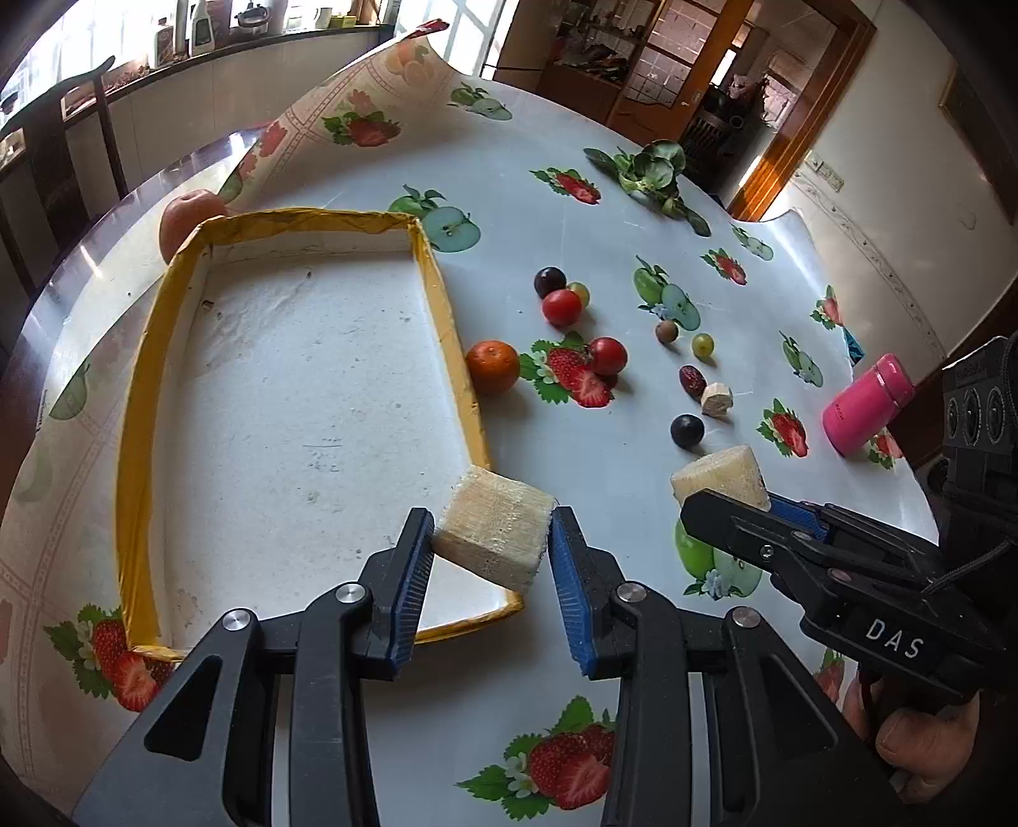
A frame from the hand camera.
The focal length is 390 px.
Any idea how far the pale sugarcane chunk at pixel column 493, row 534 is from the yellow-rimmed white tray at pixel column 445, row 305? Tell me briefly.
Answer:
About 6.6in apart.
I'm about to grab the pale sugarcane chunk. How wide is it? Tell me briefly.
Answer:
It's about 1.2in across.
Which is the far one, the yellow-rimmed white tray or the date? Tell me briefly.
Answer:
The date is deeper.
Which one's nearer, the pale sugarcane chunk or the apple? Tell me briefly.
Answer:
The pale sugarcane chunk is closer to the camera.
